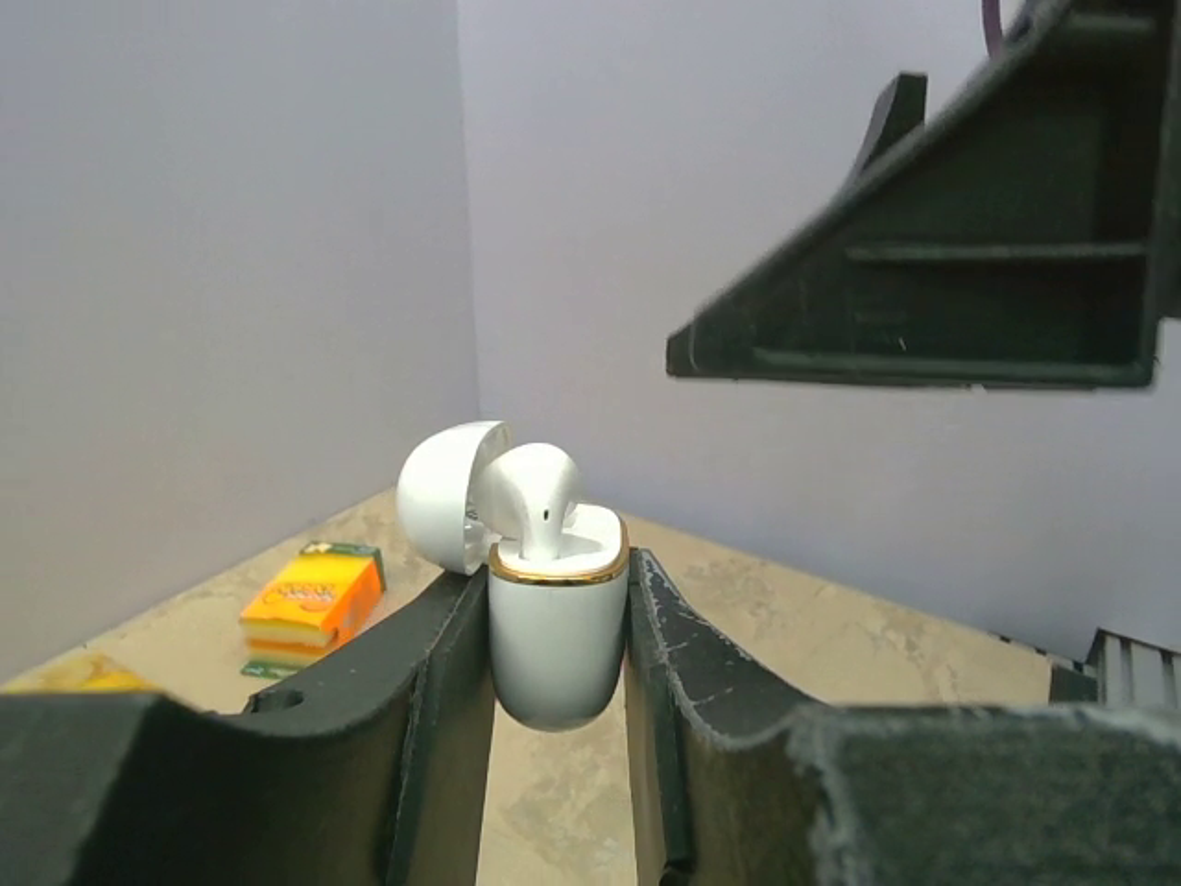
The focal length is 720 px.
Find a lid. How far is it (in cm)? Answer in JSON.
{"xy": [445, 534], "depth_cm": 10.8}
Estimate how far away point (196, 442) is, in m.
0.65
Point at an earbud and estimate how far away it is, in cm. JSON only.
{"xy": [526, 490], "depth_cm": 11.3}
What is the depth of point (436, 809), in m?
0.08
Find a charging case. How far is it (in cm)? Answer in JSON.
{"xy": [556, 610], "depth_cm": 10.7}
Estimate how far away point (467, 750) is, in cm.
9.8
